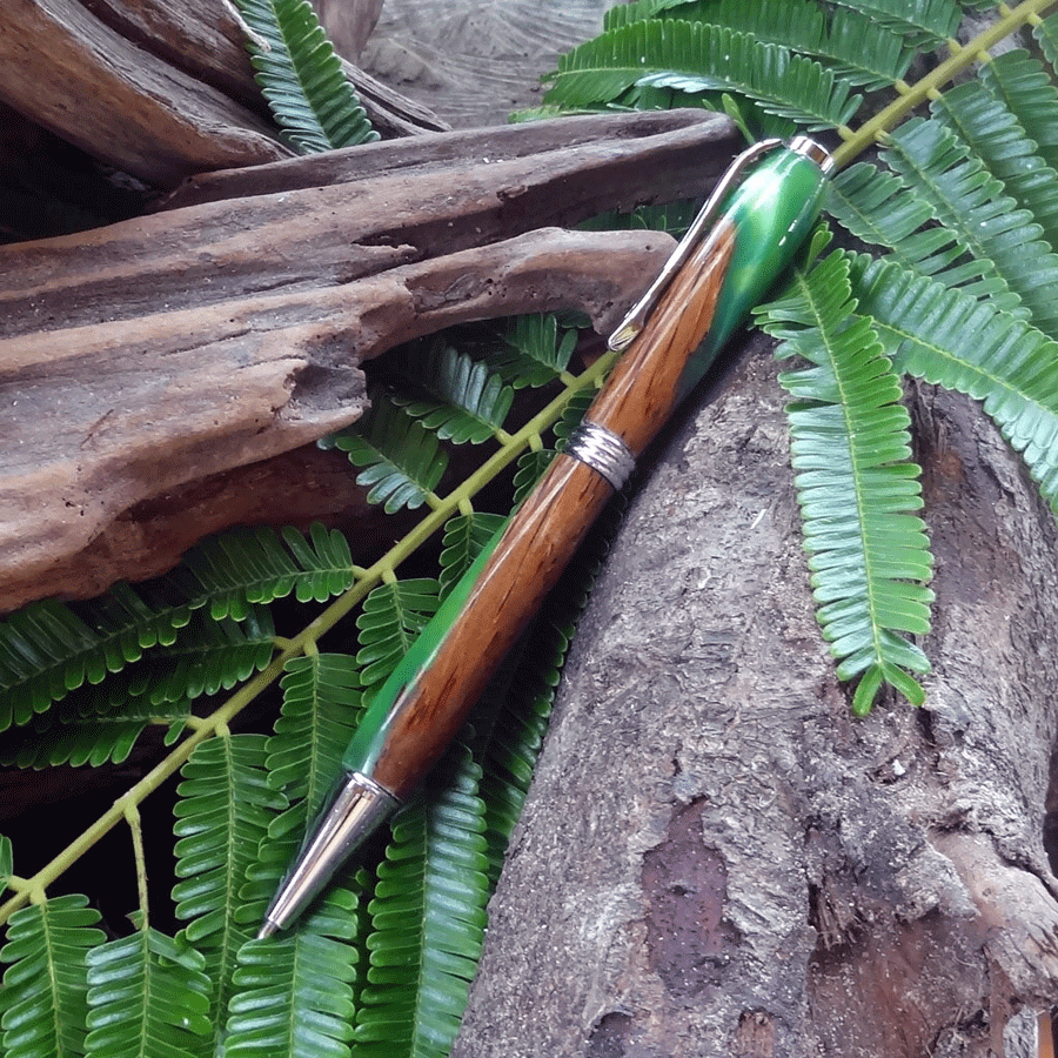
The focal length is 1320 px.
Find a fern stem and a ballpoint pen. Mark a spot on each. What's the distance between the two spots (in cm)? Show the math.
Fern stem: pixel (138, 856), depth ≈ 17.6 cm
Ballpoint pen: pixel (563, 495), depth ≈ 17.8 cm
Gap across the image ≈ 7.4 cm
Depth gap = 17.8 - 17.6 = 0.2 cm
Straight-line distance = √(gap across the image² + depth gap²) = √(7.4² + 0.2²) = 7.4 cm
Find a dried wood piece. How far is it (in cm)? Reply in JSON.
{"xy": [555, 142], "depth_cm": 20.1}
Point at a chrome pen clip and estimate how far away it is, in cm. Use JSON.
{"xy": [703, 230], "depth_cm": 19.0}
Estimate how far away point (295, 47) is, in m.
0.206
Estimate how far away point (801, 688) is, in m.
0.159
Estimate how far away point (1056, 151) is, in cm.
20.4
